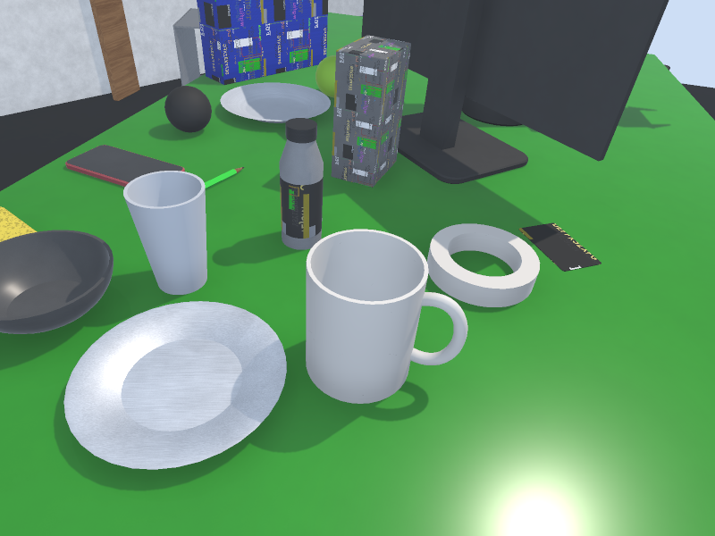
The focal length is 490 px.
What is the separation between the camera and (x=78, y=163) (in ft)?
2.06

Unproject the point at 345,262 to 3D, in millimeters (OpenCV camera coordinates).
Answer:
(-10, -5, 394)

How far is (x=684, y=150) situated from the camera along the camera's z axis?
82.4 cm

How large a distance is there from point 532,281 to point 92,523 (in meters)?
0.40

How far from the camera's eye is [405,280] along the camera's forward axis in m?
0.39

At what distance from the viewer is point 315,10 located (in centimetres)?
99.1

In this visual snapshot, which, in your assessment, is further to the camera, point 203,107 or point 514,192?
point 203,107

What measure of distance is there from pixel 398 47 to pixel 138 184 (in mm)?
349

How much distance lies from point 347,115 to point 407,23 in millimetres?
262

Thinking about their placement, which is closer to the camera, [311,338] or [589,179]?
[311,338]

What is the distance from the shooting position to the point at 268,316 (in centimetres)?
44.5

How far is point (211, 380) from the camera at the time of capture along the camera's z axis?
38.0cm

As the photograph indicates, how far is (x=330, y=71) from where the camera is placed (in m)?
0.86

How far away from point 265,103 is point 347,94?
312mm

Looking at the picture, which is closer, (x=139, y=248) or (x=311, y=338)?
(x=311, y=338)

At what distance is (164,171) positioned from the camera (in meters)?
0.44

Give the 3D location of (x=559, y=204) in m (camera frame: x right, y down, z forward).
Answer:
(0.267, -0.085, 0.648)
